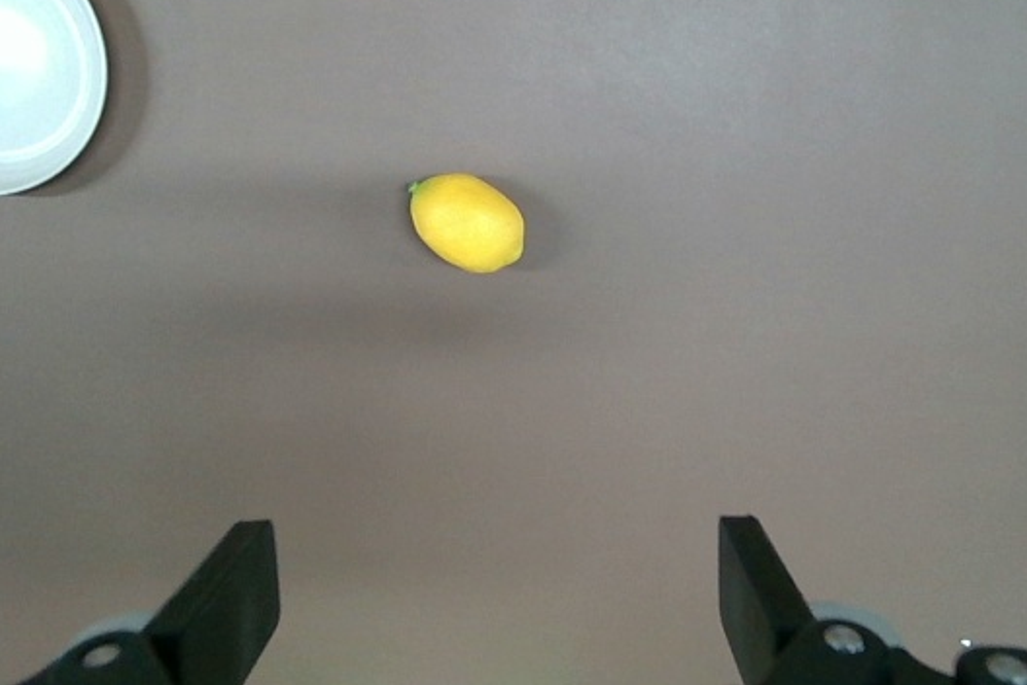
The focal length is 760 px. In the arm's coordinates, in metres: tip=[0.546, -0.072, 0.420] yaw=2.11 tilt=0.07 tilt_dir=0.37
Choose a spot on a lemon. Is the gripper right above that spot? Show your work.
Lemon: at (465, 224)
Where the gripper would land: (536, 227)
Gap right in the picture ≈ -0.048 m
Gap up in the picture ≈ 0.011 m
Picture right, in the arm's axes = (cos(yaw), sin(yaw)) = (cos(2.11), sin(2.11)) = (-0.513, 0.858)
Picture up, in the arm's axes = (-sin(yaw), cos(yaw)) = (-0.858, -0.513)
Move = gap right × picture right + gap up × picture up = -0.048 × (-0.513, 0.858) + 0.011 × (-0.858, -0.513) = (0.015, -0.047) m
Target = tip + move = (0.546, -0.072) + (0.015, -0.047) = (0.561, -0.119) m
Length of the move = √(0.015² + (-0.047)²) = 0.049 m
Lined up (within 0.02 m)? 0.049 ≥ 0.02, so no
